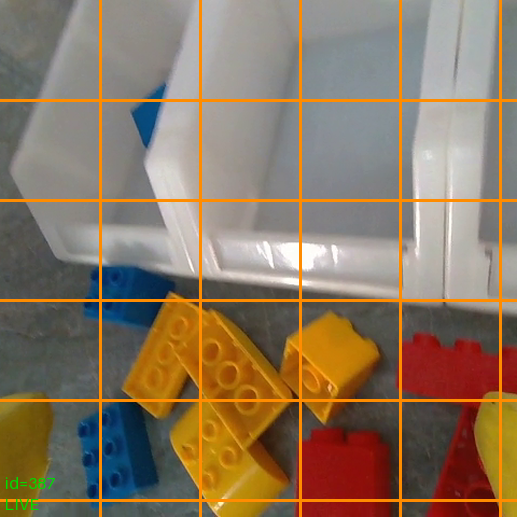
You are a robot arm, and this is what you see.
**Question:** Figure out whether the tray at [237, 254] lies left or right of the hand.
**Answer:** Left, no doubt.

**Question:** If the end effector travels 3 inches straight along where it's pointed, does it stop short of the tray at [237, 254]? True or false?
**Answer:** True

